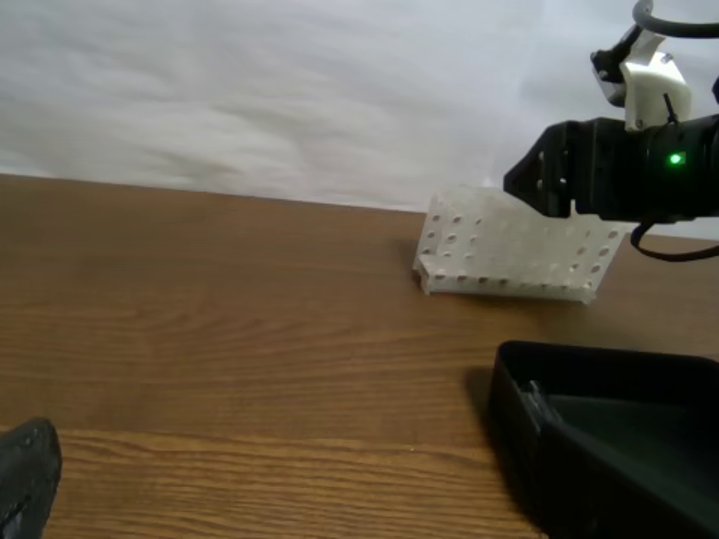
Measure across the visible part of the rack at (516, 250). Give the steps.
Physical span ~ 18.7 cm
Opposite edges: (420, 238), (616, 249)
Span in pixels = sqrt((616 - 420)**2 + (249 - 238)**2) = 196 px
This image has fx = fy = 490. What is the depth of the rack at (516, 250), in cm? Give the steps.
Distance = focal length * physical span / span in pixels = 490 * 18.7 / 196 = 46.8 cm
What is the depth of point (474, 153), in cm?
60.8
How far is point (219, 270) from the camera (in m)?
0.47
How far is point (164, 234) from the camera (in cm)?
51.7
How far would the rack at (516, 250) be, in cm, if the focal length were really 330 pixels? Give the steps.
Distance = focal length * physical span / span in pixels = 330 * 18.7 / 196 = 31.5 cm
